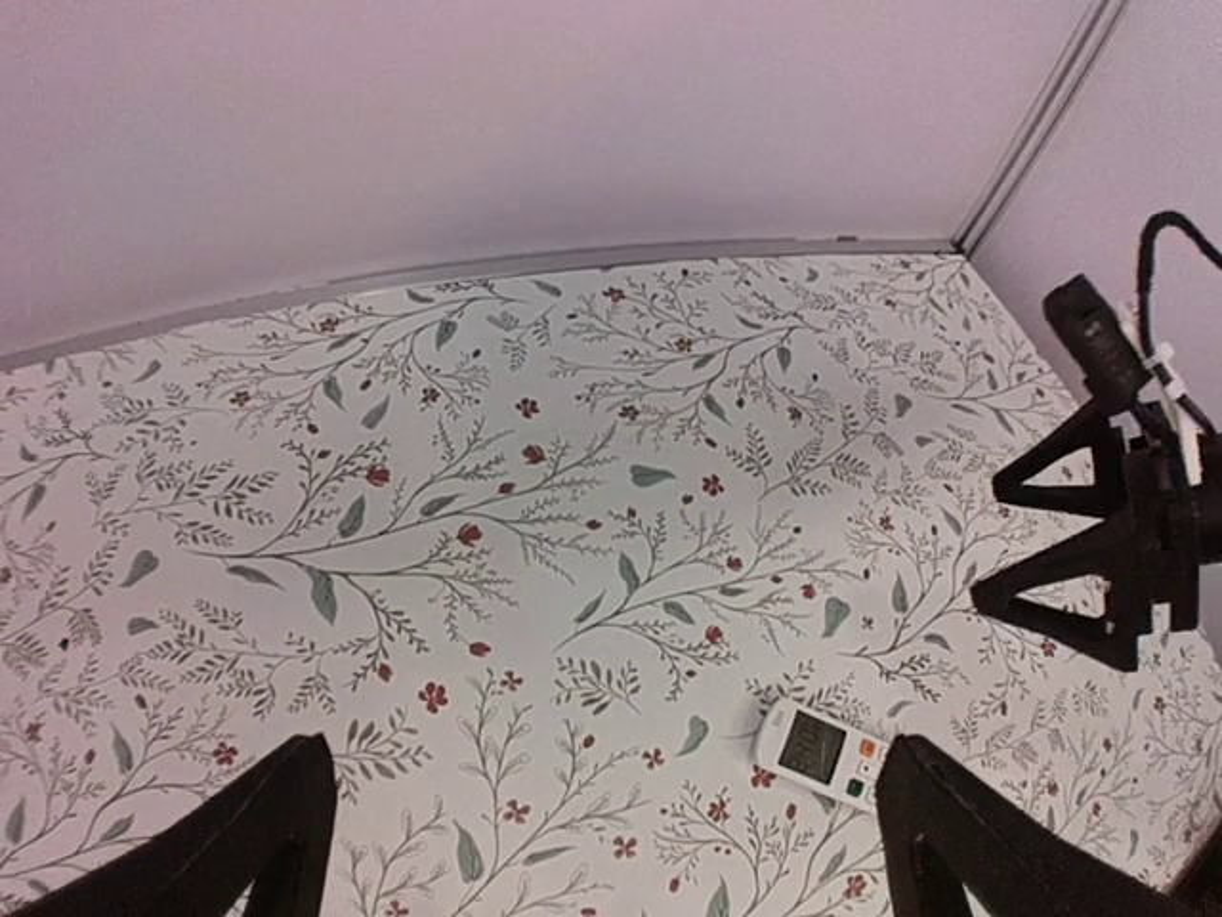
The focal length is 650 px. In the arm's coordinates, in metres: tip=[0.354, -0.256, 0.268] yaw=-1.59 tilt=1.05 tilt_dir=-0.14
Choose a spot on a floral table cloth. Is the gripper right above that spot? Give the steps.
Floral table cloth: at (516, 535)
Spot straight below the gripper: (508, 824)
Gap right in the image: about -0.005 m
Gap up in the image: about 0.176 m
Image right, in the arm's axes = (cos(yaw), sin(yaw)) = (cos(-1.59), sin(-1.59)) = (-0.019, -1.000)
Image up, in the arm's axes = (-sin(yaw), cos(yaw)) = (1.000, -0.019)
Move = gap right * image right + gap up * image up = -0.005 * (-0.019, -1.000) + 0.176 * (1.000, -0.019) = (0.176, 0.002) m
Goal = tip + move = (0.354, -0.256) + (0.176, 0.002) = (0.530, -0.254) m
Length of the move = sqrt(0.176^2 + 0.002^2) = 0.176 m
Lined up (within 0.02 m)? 0.176 >= 0.02, so no
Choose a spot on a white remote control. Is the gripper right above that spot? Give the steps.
White remote control: at (804, 746)
Spot straight below the gripper: (508, 824)
Gap right in the image: about 0.168 m
Gap up in the image: about 0.042 m
Image right, in the arm's axes = (cos(yaw), sin(yaw)) = (cos(-1.59), sin(-1.59)) = (-0.019, -1.000)
Image up, in the arm's axes = (-sin(yaw), cos(yaw)) = (1.000, -0.019)
Move = gap right * image right + gap up * image up = 0.168 * (-0.019, -1.000) + 0.042 * (1.000, -0.019) = (0.039, -0.169) m
Goal = tip + move = (0.354, -0.256) + (0.039, -0.169) = (0.393, -0.425) m
Length of the move = sqrt(0.039^2 + (-0.169)^2) = 0.173 m
Lined up (within 0.02 m)? 0.173 >= 0.02, so no
